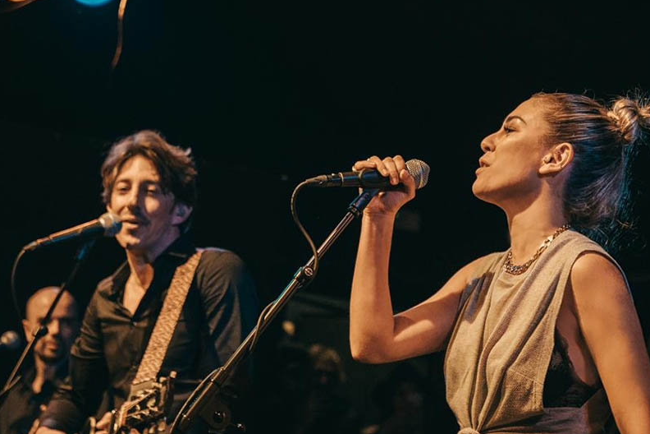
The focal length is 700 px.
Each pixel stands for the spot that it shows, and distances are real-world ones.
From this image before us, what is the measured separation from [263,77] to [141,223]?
2.15 meters

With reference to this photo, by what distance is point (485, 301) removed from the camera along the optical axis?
2172 mm

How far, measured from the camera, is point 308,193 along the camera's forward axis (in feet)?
19.1

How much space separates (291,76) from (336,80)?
1.09ft

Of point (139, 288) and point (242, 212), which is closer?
point (139, 288)

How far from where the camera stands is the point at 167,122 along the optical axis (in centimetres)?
540

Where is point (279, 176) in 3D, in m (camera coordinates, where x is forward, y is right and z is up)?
(5.83, -0.38, 0.34)

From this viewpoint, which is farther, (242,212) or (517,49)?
(242,212)

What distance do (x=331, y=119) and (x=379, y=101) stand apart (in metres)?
0.45

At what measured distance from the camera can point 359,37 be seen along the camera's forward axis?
15.6ft

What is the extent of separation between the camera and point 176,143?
5.53 meters

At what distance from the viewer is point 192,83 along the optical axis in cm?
521

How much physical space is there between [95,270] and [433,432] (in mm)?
2907

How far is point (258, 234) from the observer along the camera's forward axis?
5.84 meters

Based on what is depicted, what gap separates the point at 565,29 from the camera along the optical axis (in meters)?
4.24

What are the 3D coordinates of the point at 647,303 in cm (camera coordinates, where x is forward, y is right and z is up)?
(390, 178, -48)

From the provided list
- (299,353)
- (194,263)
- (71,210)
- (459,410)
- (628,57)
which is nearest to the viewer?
(459,410)

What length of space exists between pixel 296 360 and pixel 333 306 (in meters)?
0.59

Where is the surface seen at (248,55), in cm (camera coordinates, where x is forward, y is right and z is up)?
(503, -55, 115)

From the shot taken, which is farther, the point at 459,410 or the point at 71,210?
the point at 71,210

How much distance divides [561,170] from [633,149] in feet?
1.09

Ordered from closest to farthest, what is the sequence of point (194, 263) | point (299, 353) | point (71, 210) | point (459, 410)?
point (459, 410)
point (194, 263)
point (71, 210)
point (299, 353)

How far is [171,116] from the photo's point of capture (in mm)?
5377
